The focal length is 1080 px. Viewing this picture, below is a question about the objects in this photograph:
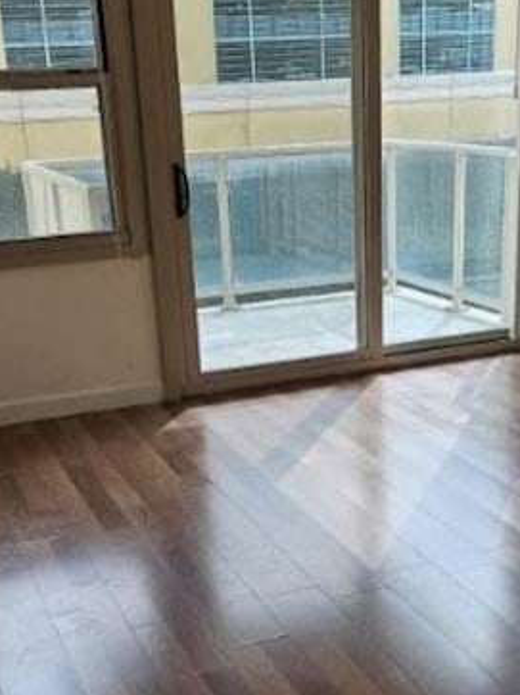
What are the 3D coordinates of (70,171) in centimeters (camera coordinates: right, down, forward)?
(-82, -75, 488)

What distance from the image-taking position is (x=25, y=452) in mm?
4545

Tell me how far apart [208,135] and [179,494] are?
1.86 metres

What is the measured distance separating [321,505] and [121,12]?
7.57ft

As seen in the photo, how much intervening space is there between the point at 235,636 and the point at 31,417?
2.22 meters

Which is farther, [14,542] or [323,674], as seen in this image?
[14,542]

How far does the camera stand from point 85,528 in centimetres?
376

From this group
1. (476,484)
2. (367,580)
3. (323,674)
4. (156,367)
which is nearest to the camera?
(323,674)

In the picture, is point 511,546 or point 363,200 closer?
point 511,546

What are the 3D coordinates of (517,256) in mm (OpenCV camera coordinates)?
(1335, -465, 5604)

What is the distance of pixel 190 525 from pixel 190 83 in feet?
7.17

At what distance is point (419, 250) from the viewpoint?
596cm

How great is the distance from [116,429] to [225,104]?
156cm

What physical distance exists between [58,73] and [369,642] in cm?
290

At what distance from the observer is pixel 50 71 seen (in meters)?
4.71

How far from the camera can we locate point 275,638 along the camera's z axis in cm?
296

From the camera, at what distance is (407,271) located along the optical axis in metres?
6.03

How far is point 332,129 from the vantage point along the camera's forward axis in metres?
5.27

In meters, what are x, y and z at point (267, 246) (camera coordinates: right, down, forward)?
(0.04, -0.48, 5.35)

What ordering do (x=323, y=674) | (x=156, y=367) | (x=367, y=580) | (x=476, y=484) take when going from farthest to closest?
(x=156, y=367) → (x=476, y=484) → (x=367, y=580) → (x=323, y=674)

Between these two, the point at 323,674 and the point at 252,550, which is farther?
the point at 252,550

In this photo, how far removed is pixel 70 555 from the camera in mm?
3549

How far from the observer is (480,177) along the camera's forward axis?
5.80 m
